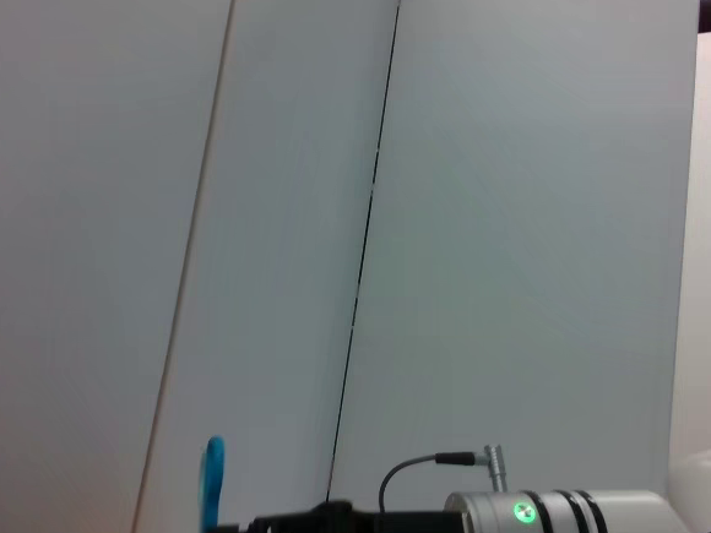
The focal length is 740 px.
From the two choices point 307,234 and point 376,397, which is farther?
point 376,397

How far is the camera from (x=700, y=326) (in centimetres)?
251.8

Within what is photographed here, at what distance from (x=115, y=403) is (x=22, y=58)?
25.5cm

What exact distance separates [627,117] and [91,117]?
0.648 meters

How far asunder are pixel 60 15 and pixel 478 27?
65.0cm

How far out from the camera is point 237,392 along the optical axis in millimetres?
723

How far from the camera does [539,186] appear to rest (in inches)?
36.82

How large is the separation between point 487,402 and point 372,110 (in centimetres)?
41.1

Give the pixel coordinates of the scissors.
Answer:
[212,473]

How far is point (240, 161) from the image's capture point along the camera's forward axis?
70.8 cm

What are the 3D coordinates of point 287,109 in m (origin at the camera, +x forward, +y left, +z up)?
(0.787, 0.071, 0.165)

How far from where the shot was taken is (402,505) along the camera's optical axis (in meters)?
0.908

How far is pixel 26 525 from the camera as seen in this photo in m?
0.496

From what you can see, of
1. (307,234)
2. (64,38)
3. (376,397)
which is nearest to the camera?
(64,38)

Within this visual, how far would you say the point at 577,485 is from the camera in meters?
0.836

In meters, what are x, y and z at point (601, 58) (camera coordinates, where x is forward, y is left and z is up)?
(0.946, -0.305, 0.259)

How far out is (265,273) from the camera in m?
0.760

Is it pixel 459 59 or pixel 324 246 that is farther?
pixel 459 59
